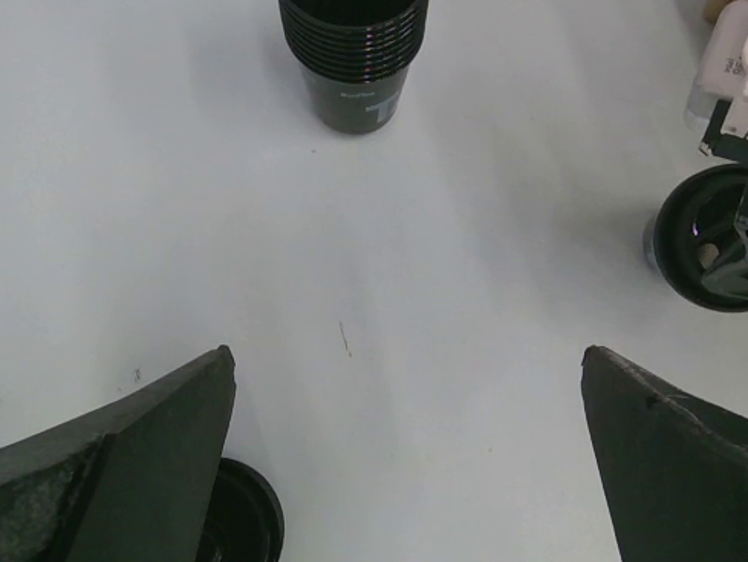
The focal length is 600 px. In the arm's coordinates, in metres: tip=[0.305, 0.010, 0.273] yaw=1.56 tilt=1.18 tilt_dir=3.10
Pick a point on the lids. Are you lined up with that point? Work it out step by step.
Lids: at (233, 548)
Going straight down, the gripper lands at: (384, 433)
Offset right in the image ~ -0.081 m
Offset up in the image ~ -0.065 m
Image right, in the arm's axes = (cos(yaw), sin(yaw)) = (cos(1.56), sin(1.56)) = (0.011, 1.000)
Image up, in the arm's axes = (-sin(yaw), cos(yaw)) = (-1.000, 0.011)
Move = offset right * image right + offset up * image up = -0.081 * (0.011, 1.000) + (-0.065) * (-1.000, 0.011) = (0.064, -0.082) m
New position = tip + move = (0.305, 0.010) + (0.064, -0.082) = (0.369, -0.072) m
Length of the move = sqrt(0.064**2 + (-0.082)**2) = 0.104 m
Lined up (within 0.02 m)? 0.104 >= 0.02, so no
